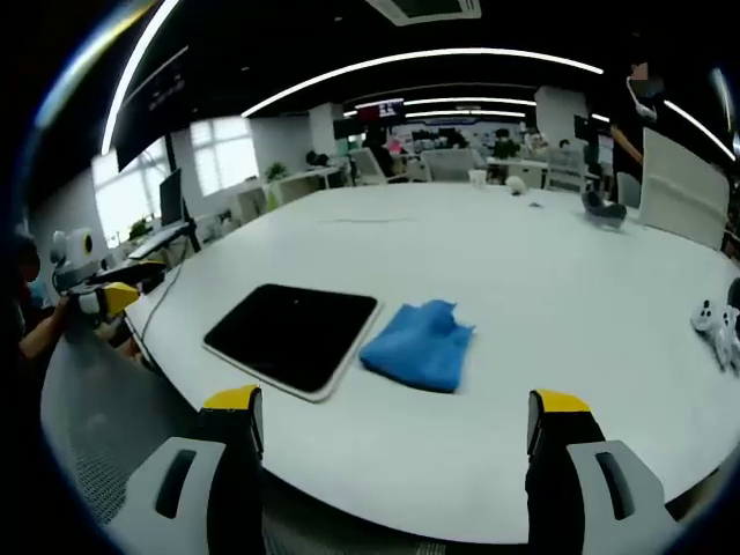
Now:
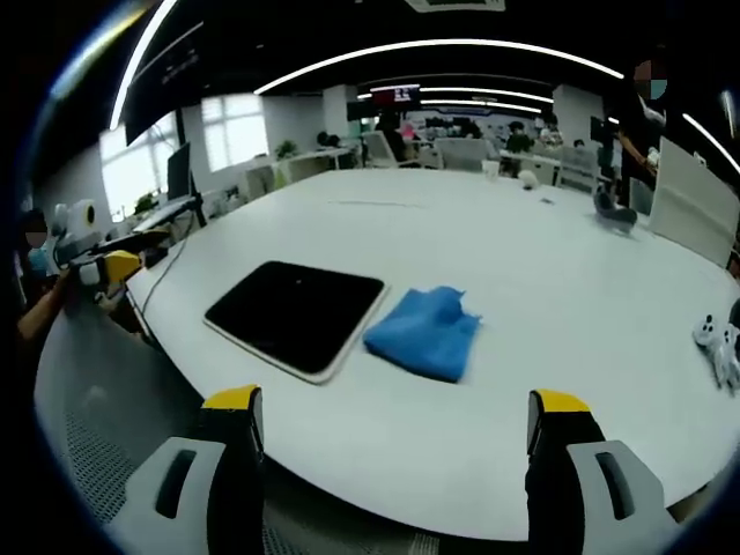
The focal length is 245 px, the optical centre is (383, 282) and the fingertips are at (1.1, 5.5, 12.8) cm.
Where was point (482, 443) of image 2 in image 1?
[481, 449]
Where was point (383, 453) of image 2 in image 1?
[383, 465]
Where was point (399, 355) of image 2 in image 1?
[395, 370]
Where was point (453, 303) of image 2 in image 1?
[446, 315]
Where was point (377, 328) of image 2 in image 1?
[372, 345]
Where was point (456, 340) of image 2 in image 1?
[448, 351]
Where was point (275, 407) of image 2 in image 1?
[276, 426]
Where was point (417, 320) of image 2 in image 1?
[411, 335]
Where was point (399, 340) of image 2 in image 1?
[394, 355]
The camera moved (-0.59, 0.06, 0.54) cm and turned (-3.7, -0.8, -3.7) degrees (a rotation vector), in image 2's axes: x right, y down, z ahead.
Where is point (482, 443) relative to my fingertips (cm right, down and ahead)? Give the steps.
Match in image 1: (481, 449)
Lens distortion: too large to triangulate
Estimated depth ≈ 14.2 cm
Right of the camera ≈ 7.3 cm
Down from the camera ≈ 11.9 cm
From the fingertips = (right, down, depth) - fingertips = (7.3, 11.9, 14.2) - (1.1, 5.5, 12.8) = (6.2, 6.4, 1.4) cm
Would the fingertips close on that exact spot? no
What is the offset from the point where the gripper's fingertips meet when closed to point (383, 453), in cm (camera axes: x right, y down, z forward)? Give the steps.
Match in image 1: (383, 465)
Lens distortion: too large to triangulate
Estimated depth ≈ 14.6 cm
Right of the camera ≈ 0.0 cm
Down from the camera ≈ 12.4 cm
From the fingertips = (right, down, depth) - fingertips = (0.0, 12.4, 14.6) - (1.1, 5.5, 12.8) = (-1.1, 6.9, 1.8) cm
Would the fingertips close on that exact spot? no
